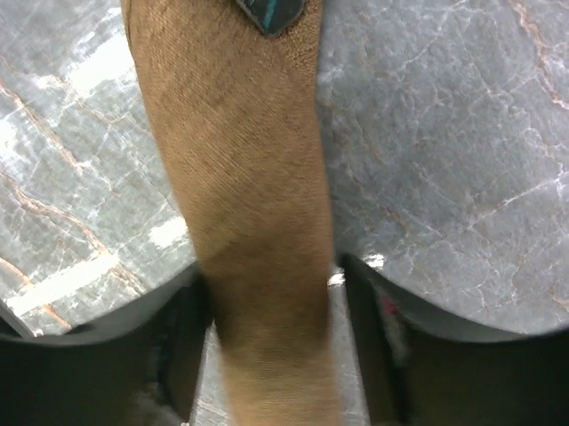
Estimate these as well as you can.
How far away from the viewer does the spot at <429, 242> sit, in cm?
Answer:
14.9 cm
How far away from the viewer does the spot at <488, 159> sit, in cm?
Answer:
13.5 cm
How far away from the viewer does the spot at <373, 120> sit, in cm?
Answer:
13.0 cm
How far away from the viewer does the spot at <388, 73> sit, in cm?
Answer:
12.4 cm
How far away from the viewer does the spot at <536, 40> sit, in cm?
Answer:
11.9 cm
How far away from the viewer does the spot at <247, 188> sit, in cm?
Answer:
10.8 cm
